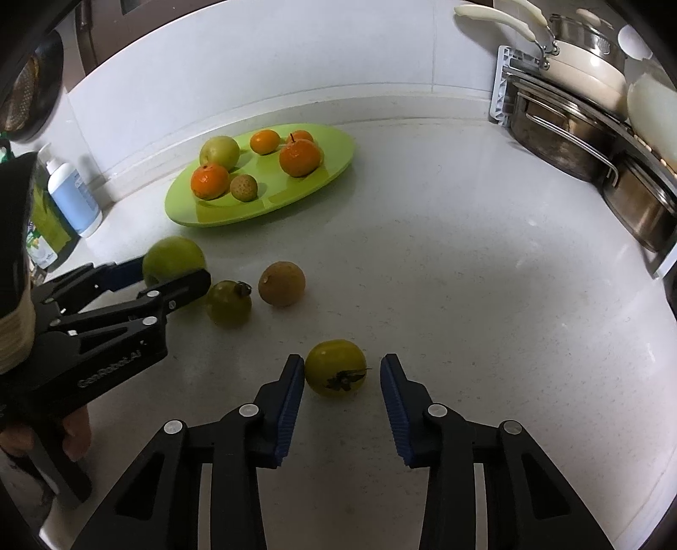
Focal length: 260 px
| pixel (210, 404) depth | 0.130 metres |
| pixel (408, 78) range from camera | 0.307 metres |
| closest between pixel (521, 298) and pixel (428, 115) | Pixel (521, 298) |
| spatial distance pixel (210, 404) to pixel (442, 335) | 0.144 metres |
